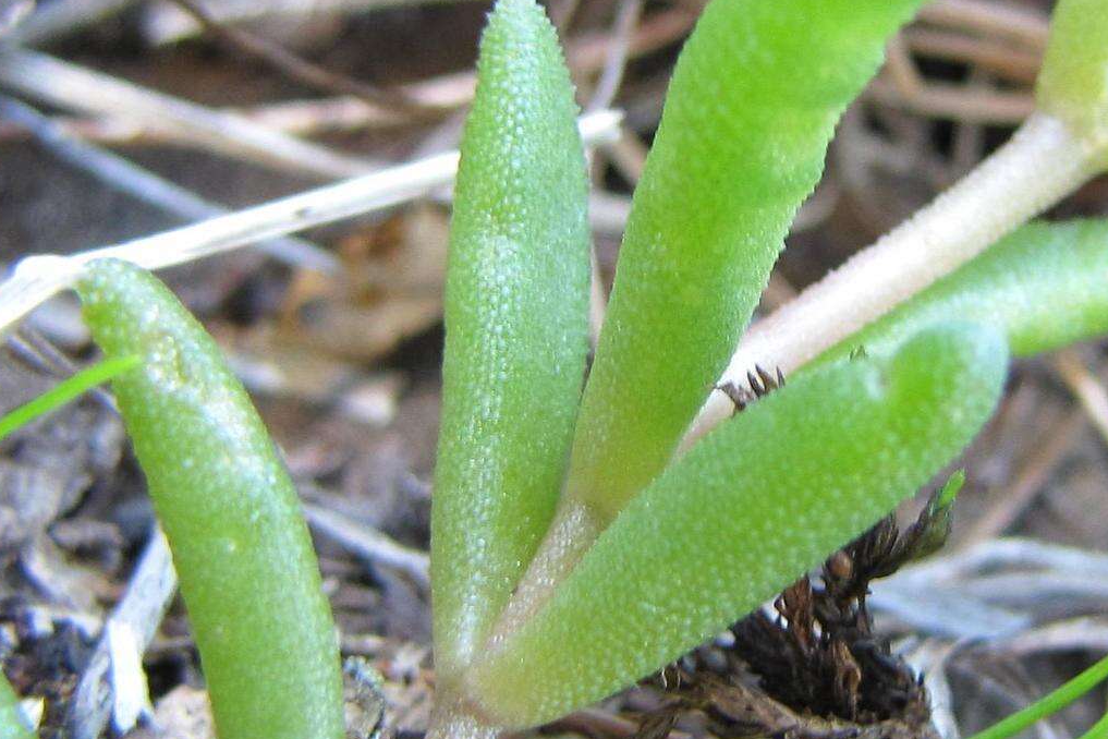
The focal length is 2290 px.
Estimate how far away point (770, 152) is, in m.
0.053
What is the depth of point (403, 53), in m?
0.086
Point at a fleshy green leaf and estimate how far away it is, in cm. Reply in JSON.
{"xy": [240, 608], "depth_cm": 5.2}
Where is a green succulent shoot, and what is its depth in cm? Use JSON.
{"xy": [717, 487], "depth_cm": 5.1}
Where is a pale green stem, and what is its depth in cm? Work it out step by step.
Location: (914, 253)
Opposite edges: (686, 436), (1079, 136)
Apparent size = sqrt((1079 - 686)**2 + (436 - 136)**2) = 494 px
True size ~ 1.4 cm
Distance = focal length * true size / apparent size = 2290 * 1.4 / 494 = 6.5 cm
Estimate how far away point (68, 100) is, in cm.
7.7
